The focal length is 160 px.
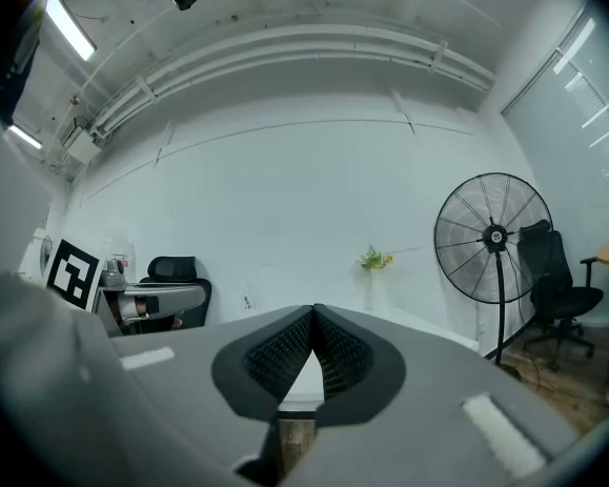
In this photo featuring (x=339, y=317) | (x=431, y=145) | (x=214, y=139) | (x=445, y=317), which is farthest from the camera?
(x=214, y=139)

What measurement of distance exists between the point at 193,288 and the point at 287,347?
161 mm

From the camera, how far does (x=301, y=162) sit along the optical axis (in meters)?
1.019

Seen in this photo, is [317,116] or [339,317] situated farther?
[317,116]

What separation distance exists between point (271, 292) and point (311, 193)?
25.81 inches

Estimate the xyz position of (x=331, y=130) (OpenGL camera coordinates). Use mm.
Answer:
(202, 864, -1042)

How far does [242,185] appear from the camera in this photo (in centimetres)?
103.4

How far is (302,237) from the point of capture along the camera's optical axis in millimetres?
940

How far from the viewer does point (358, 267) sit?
0.882m

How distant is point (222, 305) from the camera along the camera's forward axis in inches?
36.16

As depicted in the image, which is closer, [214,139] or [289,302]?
[289,302]

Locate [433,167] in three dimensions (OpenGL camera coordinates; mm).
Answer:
(991, 570, -920)

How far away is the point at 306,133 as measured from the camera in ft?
3.473

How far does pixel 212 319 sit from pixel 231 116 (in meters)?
1.702

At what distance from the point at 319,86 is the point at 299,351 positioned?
1.941m

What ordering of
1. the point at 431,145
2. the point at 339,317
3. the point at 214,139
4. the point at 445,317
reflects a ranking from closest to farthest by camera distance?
the point at 339,317 < the point at 445,317 < the point at 431,145 < the point at 214,139

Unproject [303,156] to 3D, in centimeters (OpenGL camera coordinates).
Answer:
(-1.3, 61.4, -102.6)

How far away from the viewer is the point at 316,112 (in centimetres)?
109.3

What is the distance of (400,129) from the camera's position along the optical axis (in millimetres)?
995

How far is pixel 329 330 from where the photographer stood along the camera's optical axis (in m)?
0.088

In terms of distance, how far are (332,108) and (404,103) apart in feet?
2.480

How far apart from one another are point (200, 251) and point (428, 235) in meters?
1.516

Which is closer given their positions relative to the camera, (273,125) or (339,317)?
(339,317)
